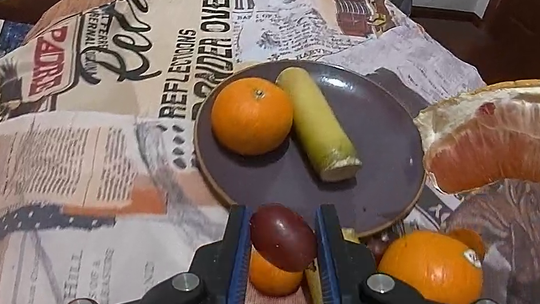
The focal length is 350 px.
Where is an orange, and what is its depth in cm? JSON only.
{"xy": [251, 112], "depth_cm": 25.5}
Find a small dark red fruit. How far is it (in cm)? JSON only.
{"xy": [279, 234], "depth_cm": 10.7}
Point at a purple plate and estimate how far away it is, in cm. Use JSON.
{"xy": [385, 190], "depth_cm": 26.6}
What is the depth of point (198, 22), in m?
0.473
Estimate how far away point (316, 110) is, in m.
0.283
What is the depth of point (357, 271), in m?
0.084
